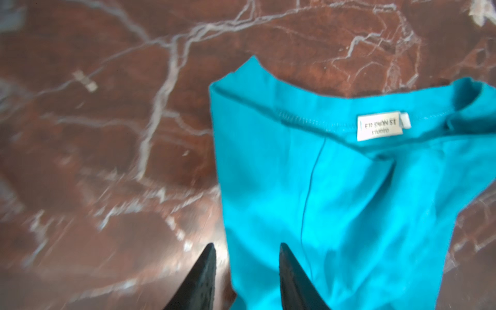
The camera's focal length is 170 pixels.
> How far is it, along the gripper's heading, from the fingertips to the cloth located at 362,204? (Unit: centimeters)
3.8 centimeters.
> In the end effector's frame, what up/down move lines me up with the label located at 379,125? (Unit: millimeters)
The gripper should go 47 millimeters up.
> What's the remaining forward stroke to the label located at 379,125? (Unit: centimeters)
Looks like 6.6 centimeters.
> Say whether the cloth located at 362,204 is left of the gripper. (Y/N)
N
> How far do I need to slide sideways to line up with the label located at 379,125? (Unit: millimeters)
Something like 104 millimeters to the right.
